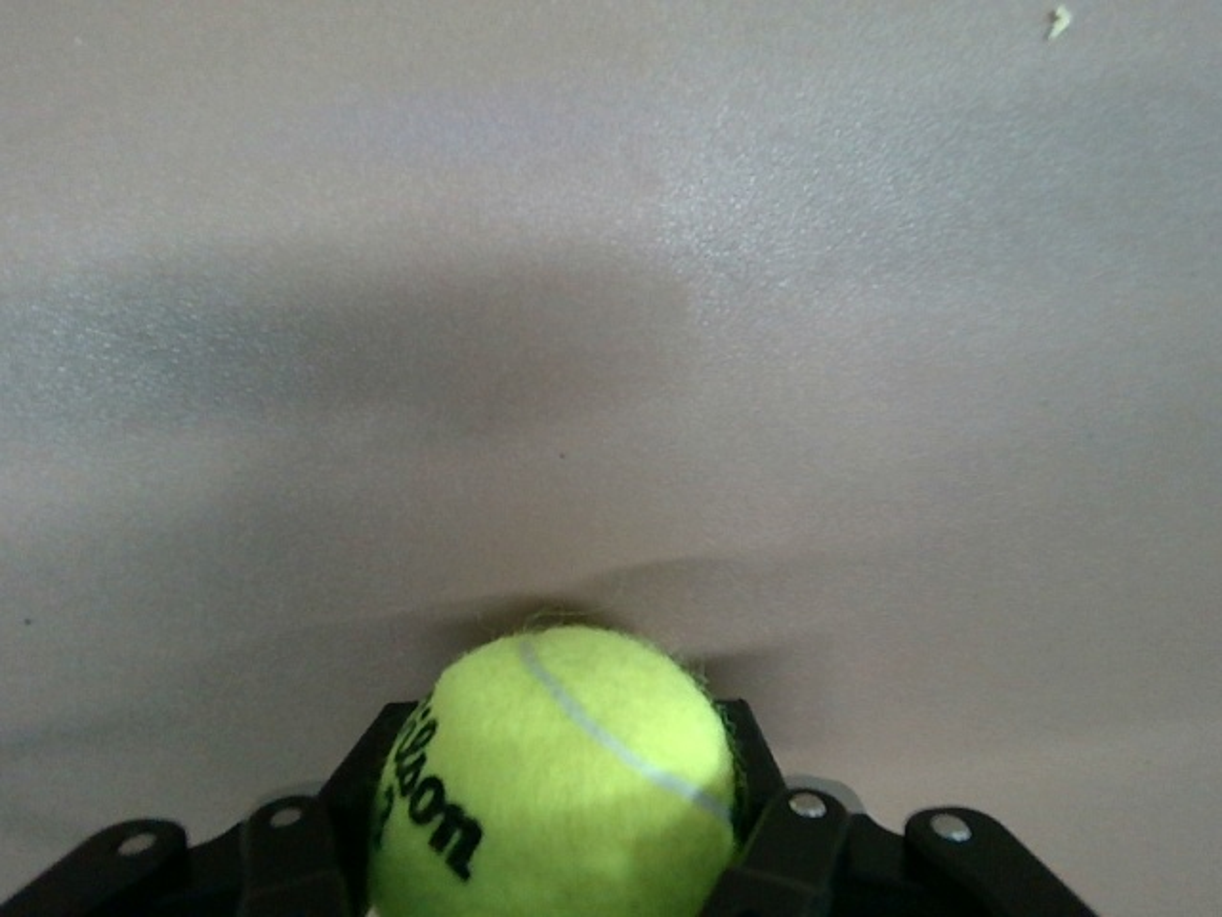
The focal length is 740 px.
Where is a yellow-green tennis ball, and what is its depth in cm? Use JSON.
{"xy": [558, 782], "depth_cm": 11.2}
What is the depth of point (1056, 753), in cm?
17.4
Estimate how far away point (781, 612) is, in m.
0.160
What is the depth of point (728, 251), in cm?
14.2
